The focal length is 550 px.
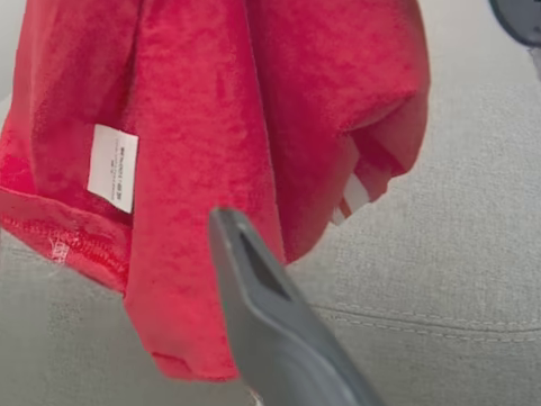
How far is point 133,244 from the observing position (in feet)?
0.598

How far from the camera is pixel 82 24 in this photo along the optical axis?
0.171 metres

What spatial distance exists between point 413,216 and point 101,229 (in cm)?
22.5

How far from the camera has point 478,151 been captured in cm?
42.2

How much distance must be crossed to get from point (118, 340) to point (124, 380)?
0.104 ft

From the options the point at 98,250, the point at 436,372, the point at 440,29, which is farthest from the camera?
the point at 440,29

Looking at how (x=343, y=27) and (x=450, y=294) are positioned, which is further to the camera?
(x=450, y=294)

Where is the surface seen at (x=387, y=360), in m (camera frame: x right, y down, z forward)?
(0.060, 0.084, 0.323)

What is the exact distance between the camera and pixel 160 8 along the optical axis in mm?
170

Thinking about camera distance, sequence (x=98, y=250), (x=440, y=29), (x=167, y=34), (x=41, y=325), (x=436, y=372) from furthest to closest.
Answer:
(x=440, y=29) > (x=41, y=325) > (x=436, y=372) > (x=98, y=250) > (x=167, y=34)

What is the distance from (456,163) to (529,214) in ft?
0.177

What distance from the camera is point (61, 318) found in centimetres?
35.5

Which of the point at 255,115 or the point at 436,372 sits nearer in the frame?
the point at 255,115

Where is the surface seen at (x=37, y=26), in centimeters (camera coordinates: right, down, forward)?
(-7.8, -6.1, 17.3)

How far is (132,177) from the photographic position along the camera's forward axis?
0.594 feet

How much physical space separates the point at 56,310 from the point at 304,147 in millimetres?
245

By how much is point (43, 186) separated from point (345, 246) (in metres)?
0.204

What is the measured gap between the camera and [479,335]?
1.059 feet

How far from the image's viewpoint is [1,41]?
937 mm

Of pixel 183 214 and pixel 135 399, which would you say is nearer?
pixel 183 214

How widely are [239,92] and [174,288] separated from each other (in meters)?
0.066

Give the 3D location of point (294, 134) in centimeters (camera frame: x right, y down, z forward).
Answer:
(0.7, -2.3, 18.7)

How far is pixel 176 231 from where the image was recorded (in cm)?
17.6
